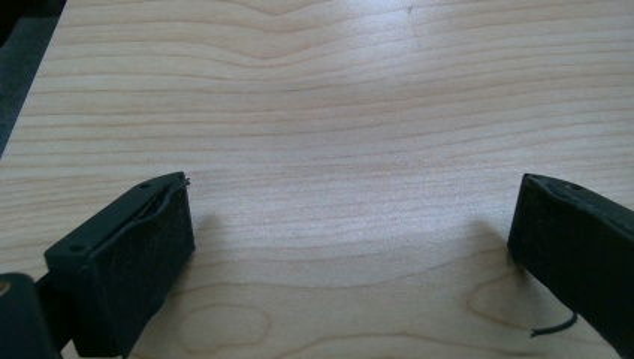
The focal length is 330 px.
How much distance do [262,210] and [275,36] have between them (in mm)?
75

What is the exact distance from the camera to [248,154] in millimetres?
113

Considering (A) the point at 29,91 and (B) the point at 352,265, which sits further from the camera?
(A) the point at 29,91

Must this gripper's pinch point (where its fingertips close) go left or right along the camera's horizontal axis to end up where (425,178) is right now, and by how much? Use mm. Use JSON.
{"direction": "right", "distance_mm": 26}

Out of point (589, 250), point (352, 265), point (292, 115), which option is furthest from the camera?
point (292, 115)

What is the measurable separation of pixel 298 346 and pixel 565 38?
0.511 ft

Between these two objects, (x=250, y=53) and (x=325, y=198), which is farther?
(x=250, y=53)

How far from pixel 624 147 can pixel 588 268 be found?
0.075 meters

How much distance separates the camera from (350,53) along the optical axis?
0.130 meters

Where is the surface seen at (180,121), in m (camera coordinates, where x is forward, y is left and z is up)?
(0.119, 0.050, 0.021)

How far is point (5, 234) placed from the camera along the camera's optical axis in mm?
102

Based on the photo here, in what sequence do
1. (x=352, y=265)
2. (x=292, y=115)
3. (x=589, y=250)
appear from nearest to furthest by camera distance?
(x=589, y=250) → (x=352, y=265) → (x=292, y=115)

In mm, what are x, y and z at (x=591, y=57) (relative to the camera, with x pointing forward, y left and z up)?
(128, -109, 49)

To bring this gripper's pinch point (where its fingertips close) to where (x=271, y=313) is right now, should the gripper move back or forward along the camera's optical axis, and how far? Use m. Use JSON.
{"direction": "back", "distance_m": 0.019}

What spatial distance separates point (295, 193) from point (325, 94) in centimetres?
4.1

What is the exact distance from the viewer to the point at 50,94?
124mm

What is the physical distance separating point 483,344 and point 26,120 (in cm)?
17.1

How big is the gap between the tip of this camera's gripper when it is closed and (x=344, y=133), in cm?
1.9

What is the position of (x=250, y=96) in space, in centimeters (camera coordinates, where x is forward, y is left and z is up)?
(12.3, 2.5, 3.1)

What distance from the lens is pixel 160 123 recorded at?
118mm

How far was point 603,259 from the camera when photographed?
64 mm

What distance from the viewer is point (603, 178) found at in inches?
4.25

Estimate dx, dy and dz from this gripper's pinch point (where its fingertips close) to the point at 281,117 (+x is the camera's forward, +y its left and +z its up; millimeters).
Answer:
(7, 23, 25)

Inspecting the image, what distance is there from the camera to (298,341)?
0.293 ft

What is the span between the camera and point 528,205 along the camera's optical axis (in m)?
0.080

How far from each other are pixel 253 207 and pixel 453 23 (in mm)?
113

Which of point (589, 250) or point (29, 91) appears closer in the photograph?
point (589, 250)
